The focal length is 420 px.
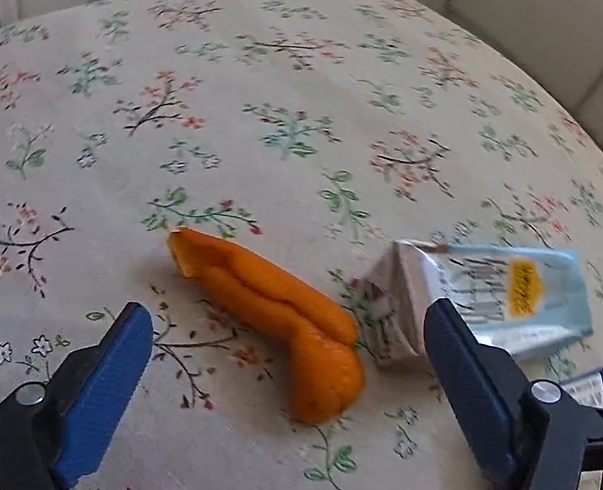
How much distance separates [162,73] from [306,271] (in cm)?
15.0

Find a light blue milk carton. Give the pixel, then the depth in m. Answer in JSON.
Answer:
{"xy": [481, 305], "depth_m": 0.176}

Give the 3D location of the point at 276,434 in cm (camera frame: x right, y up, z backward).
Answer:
(-0.9, -7.3, -15.1)

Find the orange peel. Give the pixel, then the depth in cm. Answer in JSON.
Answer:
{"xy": [277, 322], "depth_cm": 15.2}

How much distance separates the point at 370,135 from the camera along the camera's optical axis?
243 mm

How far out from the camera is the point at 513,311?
17.9cm

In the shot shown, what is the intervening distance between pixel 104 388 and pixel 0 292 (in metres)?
0.11

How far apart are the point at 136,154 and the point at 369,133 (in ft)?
0.44

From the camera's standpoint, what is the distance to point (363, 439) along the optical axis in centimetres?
15.8

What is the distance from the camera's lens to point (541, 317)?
0.18 metres

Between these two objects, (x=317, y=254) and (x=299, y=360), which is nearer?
(x=299, y=360)

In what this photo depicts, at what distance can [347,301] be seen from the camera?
188 mm

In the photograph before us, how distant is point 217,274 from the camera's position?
16.0 centimetres

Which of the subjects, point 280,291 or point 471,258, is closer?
point 280,291

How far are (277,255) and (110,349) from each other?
11.2 cm

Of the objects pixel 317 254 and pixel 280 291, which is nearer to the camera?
pixel 280 291

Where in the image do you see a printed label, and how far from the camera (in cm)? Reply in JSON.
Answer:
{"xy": [587, 387], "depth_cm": 17.3}

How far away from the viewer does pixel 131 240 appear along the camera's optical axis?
0.17m

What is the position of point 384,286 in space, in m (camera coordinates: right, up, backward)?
(0.035, -0.018, -0.175)

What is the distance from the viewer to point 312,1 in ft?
1.05
